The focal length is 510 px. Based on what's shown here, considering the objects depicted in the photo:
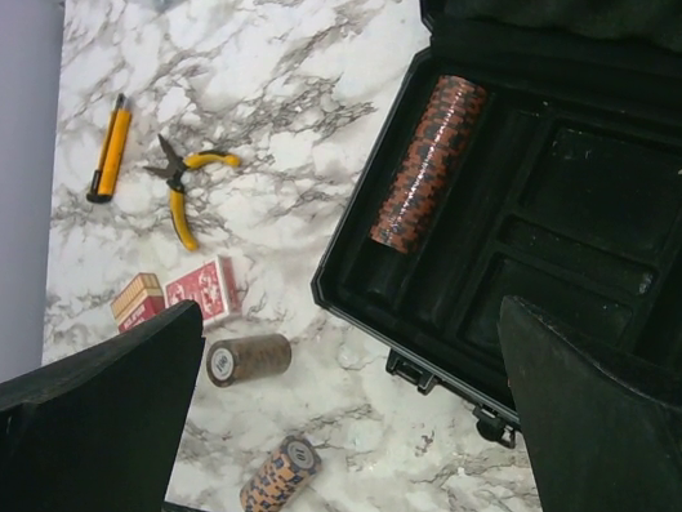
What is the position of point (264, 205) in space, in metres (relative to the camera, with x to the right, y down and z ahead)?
(-0.076, -0.051, 0.517)

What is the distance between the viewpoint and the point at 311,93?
498 millimetres

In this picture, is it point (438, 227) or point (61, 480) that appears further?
point (438, 227)

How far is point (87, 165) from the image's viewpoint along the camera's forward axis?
713mm

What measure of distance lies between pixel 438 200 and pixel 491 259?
0.059 meters

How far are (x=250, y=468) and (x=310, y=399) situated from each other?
10.1cm

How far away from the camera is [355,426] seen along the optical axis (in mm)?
434

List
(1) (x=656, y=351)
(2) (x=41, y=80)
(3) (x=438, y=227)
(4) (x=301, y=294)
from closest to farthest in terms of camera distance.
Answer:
(1) (x=656, y=351)
(3) (x=438, y=227)
(4) (x=301, y=294)
(2) (x=41, y=80)

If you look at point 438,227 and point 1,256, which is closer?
point 438,227

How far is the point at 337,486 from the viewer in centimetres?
44.0

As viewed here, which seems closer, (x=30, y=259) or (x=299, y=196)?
(x=299, y=196)

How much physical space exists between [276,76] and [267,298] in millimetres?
230

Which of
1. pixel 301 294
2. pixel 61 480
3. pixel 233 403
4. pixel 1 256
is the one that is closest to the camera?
pixel 61 480

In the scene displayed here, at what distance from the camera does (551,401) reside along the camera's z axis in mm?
105

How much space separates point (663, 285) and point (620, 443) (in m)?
0.259

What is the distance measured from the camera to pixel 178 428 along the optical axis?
0.433 ft

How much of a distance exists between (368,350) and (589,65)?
0.895 ft

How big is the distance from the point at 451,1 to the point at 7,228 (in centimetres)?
69.6

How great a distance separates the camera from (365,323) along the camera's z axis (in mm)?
361

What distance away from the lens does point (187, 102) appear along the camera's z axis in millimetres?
603

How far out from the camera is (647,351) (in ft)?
0.967

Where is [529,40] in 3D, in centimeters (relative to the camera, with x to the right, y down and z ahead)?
(12.3, -14.1, 31.9)

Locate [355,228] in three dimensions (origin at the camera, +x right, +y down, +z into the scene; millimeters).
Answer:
(11, -21, 390)
